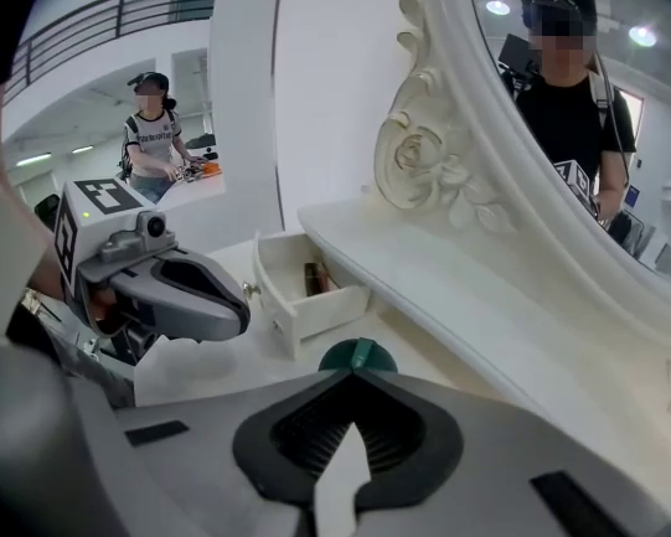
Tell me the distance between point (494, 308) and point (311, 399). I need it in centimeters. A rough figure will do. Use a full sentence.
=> Between point (494, 308) and point (311, 399), the distance is 17 centimetres.
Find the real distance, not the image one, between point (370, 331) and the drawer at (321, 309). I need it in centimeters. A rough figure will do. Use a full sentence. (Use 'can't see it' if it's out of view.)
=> The distance separating point (370, 331) and the drawer at (321, 309) is roughly 8 centimetres.
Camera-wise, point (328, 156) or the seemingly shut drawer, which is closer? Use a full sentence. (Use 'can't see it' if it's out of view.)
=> can't see it
